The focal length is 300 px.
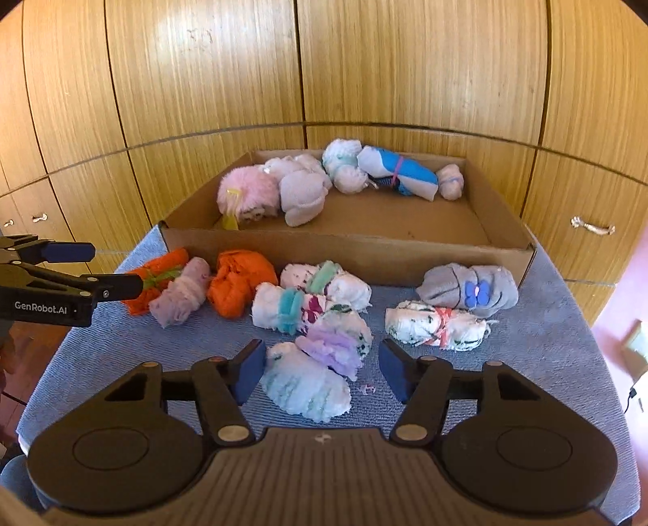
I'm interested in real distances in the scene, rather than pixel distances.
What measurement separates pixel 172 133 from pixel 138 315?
1.041ft

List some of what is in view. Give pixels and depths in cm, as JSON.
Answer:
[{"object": "blue towel", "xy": [547, 356], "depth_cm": 15.3}, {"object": "white roll", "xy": [308, 389], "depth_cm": 11.9}, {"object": "cardboard box", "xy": [348, 251], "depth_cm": 20.1}]

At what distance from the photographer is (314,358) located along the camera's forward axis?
0.413 feet

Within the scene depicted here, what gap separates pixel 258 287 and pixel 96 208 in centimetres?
56.2

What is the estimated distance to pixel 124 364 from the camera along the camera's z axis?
0.17 meters

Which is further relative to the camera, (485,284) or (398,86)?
(398,86)

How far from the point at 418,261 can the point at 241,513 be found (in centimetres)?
18.4

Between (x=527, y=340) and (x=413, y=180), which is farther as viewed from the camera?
(x=413, y=180)

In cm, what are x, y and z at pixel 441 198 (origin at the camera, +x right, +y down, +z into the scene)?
(13.8, -9.5, 32.5)

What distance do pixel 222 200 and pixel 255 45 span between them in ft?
0.71

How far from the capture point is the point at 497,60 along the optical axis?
24.6 centimetres

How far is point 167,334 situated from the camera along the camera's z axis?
7.54 inches

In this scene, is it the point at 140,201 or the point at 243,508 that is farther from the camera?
the point at 140,201

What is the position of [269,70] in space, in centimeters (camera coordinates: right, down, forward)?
(-6.8, -26.3, 30.8)

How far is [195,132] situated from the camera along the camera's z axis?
37.4 cm

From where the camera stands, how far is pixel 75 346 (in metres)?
0.18

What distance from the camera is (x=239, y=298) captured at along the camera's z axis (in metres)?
0.19

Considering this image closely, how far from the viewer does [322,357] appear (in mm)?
126
